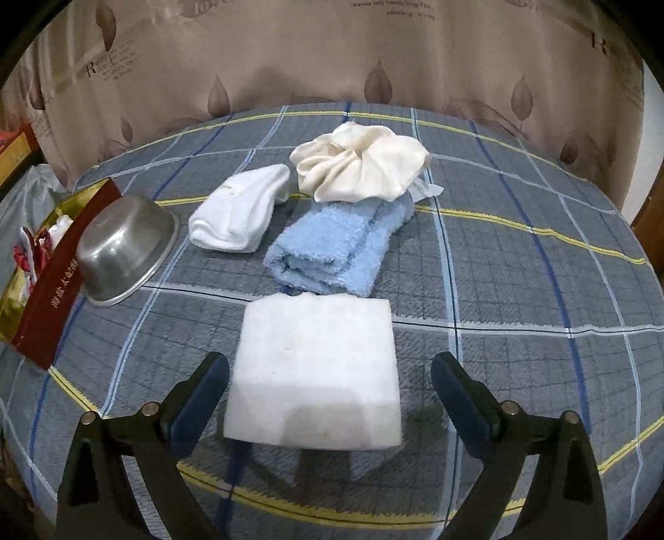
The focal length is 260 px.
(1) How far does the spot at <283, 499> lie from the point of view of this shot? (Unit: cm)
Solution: I'd say 8.4 cm.
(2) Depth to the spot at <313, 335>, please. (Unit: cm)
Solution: Depth: 10.9 cm.
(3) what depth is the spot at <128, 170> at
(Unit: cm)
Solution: Its depth is about 32.6 cm.
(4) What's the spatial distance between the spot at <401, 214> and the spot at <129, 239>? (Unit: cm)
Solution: My estimate is 21.2 cm.
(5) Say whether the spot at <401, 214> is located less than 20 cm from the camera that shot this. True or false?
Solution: true
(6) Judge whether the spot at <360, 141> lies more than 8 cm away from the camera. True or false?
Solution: true
